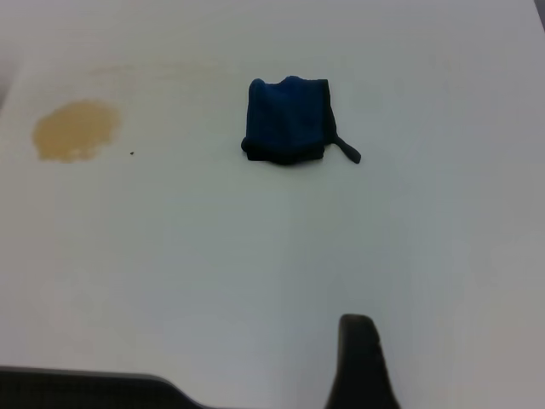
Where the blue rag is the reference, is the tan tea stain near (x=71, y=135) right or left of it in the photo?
left
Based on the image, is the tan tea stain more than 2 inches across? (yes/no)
Yes
